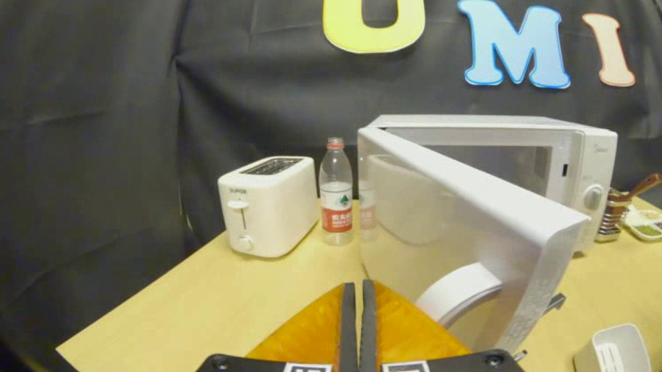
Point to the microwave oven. 500,186
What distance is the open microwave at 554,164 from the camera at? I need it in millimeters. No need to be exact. 356 mm.
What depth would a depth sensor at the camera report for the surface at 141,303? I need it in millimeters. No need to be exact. 372 mm.
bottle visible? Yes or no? Yes.
